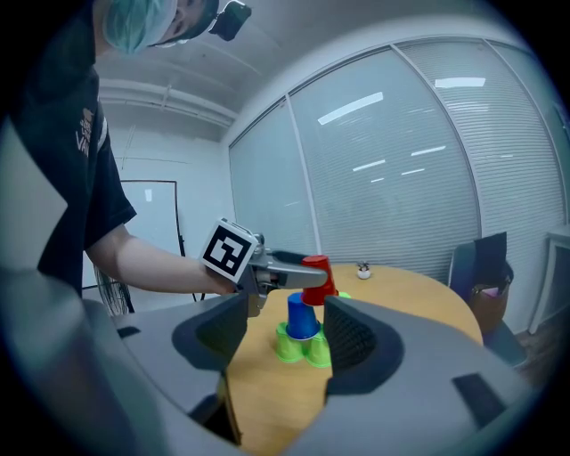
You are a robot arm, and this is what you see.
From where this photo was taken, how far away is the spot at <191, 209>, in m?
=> 1.410 metres
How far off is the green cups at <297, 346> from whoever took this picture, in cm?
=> 22.0 centimetres
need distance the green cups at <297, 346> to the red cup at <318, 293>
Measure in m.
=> 0.137 metres
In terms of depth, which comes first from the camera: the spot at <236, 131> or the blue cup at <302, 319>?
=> the blue cup at <302, 319>
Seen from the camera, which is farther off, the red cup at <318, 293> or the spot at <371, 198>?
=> the spot at <371, 198>
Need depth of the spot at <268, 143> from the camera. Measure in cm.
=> 121.7 centimetres
